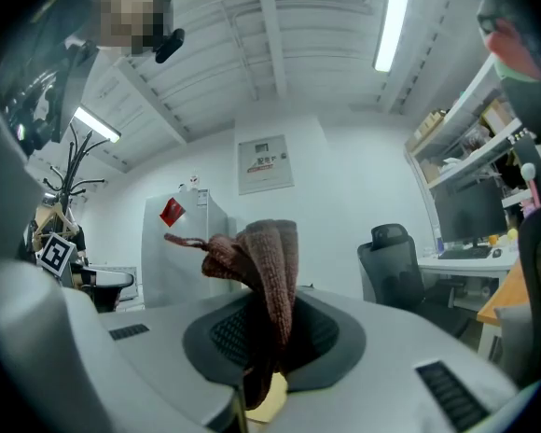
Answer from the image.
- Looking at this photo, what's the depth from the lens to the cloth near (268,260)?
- 9 centimetres
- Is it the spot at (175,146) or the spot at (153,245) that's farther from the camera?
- The spot at (175,146)
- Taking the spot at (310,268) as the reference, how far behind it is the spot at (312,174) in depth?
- 16 centimetres
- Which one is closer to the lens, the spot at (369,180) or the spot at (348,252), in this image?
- The spot at (348,252)
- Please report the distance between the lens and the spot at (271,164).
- 119 centimetres
